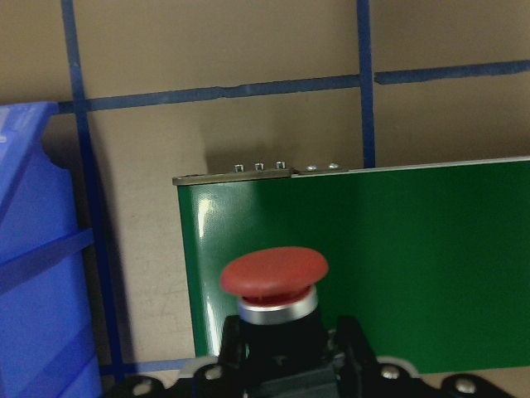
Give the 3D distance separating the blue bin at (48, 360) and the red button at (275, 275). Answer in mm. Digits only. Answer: 225
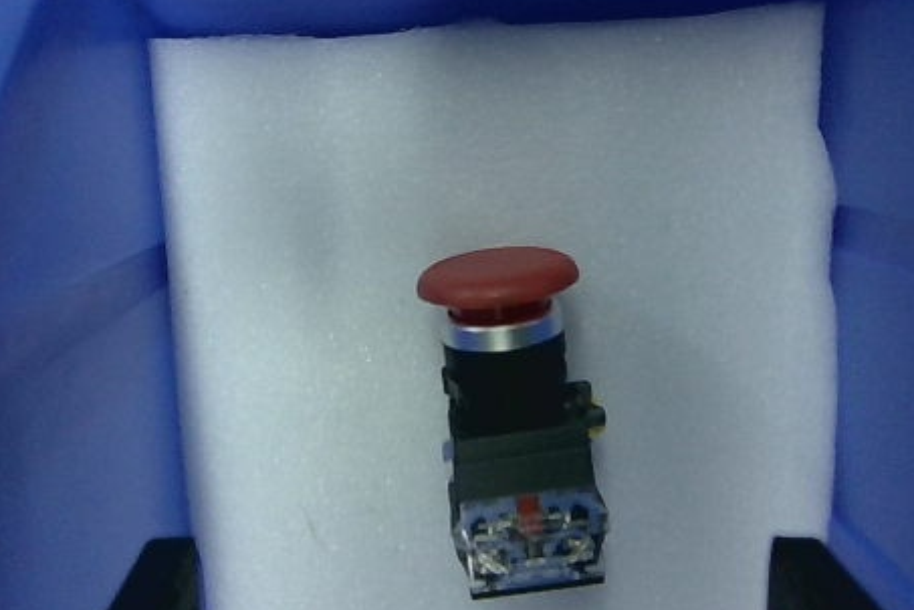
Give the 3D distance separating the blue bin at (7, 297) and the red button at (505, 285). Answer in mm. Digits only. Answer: 102
